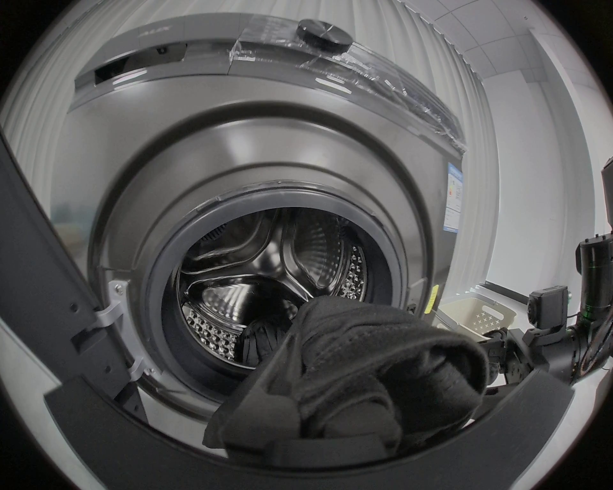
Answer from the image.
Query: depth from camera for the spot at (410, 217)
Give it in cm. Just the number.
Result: 19.1
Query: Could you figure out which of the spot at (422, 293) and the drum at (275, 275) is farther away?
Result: drum at (275, 275)
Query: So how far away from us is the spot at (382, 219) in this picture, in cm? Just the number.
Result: 17.9
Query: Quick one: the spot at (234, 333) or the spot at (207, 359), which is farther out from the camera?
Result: spot at (234, 333)
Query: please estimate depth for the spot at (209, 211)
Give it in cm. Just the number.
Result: 11.9
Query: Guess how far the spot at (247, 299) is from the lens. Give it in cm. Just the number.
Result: 46.2
